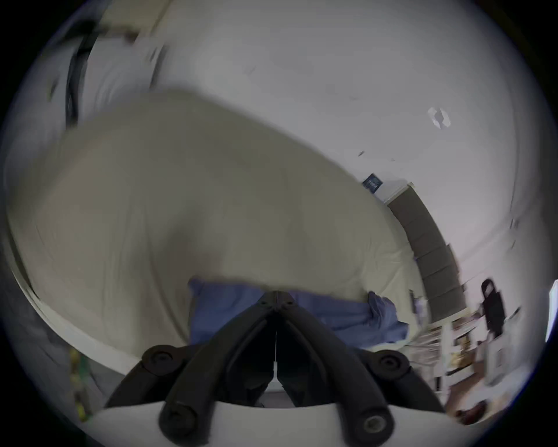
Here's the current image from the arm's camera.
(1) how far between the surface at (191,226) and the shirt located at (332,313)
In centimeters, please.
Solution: 33.1 centimeters
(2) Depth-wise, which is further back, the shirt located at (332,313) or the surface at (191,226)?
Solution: the shirt located at (332,313)
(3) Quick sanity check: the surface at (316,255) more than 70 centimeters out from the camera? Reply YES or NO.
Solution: NO
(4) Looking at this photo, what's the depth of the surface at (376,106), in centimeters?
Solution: 80.5 centimeters
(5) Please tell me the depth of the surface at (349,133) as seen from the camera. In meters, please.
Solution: 1.000 meters
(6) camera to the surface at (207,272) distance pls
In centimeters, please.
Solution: 23.6 centimeters
